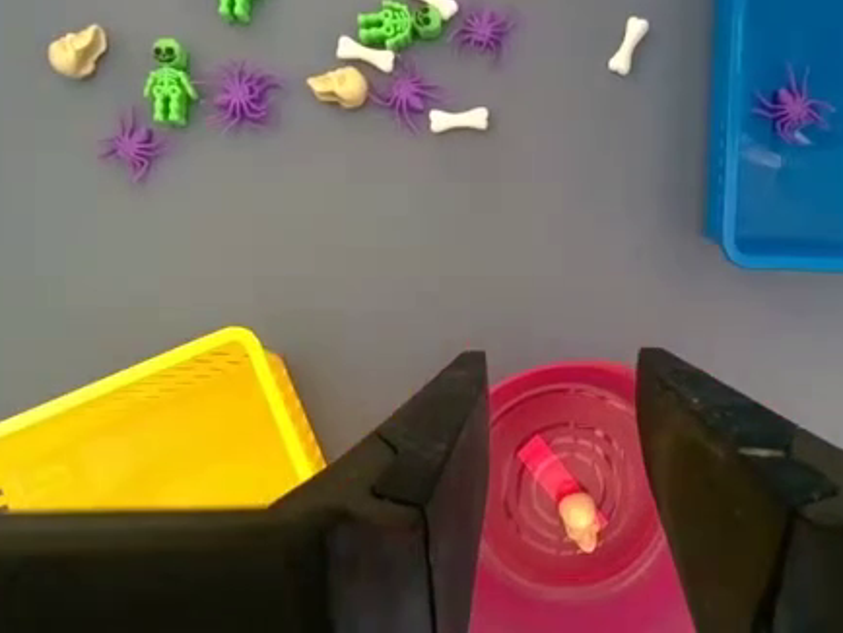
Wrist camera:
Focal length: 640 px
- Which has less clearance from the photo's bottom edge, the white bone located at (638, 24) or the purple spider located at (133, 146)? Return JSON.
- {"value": "the purple spider"}
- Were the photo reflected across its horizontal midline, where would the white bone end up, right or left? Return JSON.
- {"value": "right"}
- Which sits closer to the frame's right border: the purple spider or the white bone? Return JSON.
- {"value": "the white bone"}
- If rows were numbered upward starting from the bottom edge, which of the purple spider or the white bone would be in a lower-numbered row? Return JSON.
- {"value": "the purple spider"}
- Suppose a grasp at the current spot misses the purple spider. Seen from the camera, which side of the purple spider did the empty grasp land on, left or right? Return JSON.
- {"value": "right"}
